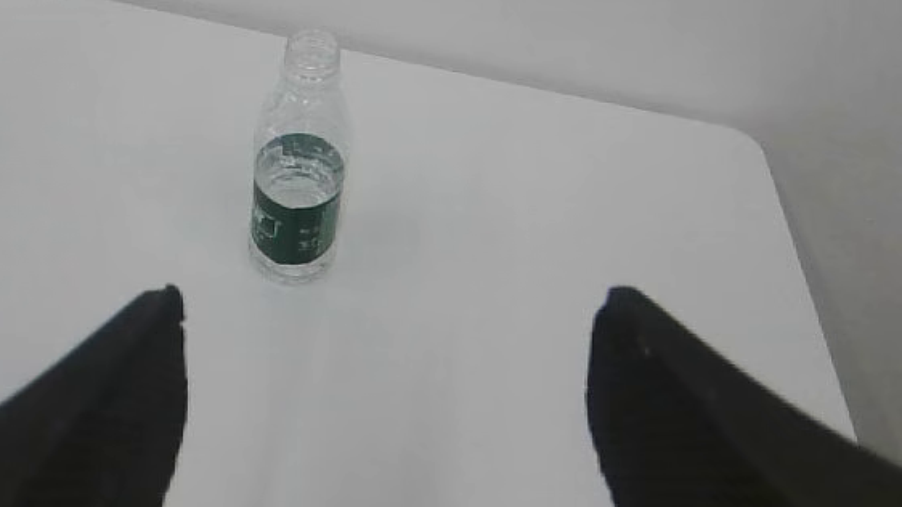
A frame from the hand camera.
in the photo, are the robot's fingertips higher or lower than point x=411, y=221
lower
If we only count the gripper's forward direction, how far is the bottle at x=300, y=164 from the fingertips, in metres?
0.306 metres
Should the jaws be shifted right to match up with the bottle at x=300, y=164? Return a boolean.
false
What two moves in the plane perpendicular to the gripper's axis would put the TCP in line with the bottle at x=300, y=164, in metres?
left: 0.043 metres / down: 0.119 metres
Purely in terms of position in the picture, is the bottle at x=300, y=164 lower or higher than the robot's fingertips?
higher
